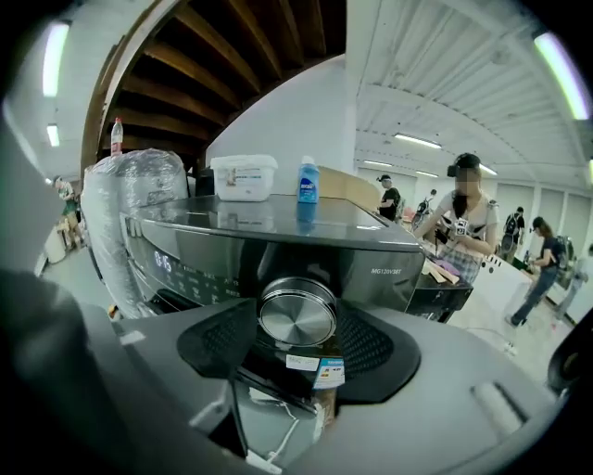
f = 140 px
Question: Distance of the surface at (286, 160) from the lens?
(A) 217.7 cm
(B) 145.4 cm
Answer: (B) 145.4 cm

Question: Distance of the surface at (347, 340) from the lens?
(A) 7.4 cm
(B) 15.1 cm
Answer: (A) 7.4 cm

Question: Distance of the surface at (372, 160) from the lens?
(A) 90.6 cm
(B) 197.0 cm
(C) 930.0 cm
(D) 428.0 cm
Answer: (D) 428.0 cm

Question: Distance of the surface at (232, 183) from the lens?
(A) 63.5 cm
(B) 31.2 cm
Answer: (B) 31.2 cm

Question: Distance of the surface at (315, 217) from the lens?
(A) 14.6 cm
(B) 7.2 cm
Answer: (A) 14.6 cm

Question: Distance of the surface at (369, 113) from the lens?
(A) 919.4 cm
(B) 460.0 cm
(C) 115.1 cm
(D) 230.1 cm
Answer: (D) 230.1 cm

